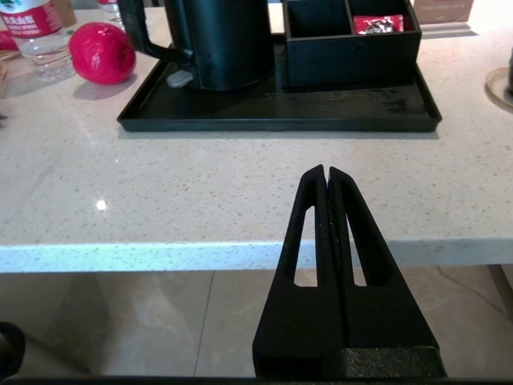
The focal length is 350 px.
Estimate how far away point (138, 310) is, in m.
1.20
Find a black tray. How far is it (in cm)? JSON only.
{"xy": [396, 108], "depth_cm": 40.7}
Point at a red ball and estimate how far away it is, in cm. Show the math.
Pixel: (105, 58)
Edges: (102, 22), (102, 84)
Size in pixels = 84 - 22 = 62 px
Physical size ≈ 7.7 cm
Depth = focal length · physical size / size in pixels = 350 · 7.7 / 62 = 43.5 cm
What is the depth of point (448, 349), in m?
1.06
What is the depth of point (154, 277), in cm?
126.8
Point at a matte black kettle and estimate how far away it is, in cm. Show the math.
Pixel: (221, 49)
Edges: (133, 45), (272, 45)
Size in pixels = 272 - 133 = 139 px
Physical size ≈ 17.0 cm
Depth = focal length · physical size / size in pixels = 350 · 17.0 / 139 = 42.8 cm
